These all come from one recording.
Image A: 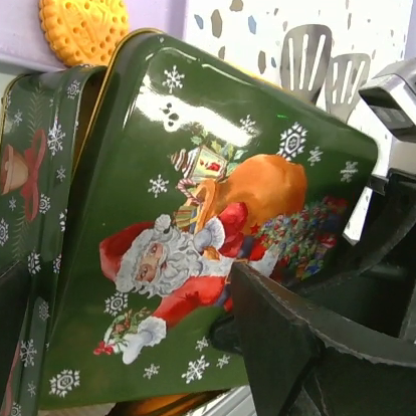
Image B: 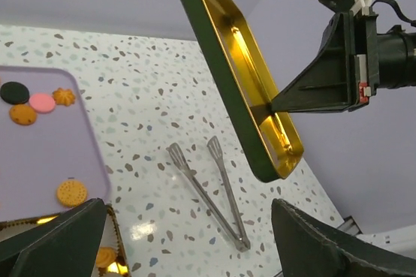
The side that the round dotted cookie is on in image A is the left.
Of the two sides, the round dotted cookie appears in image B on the left.
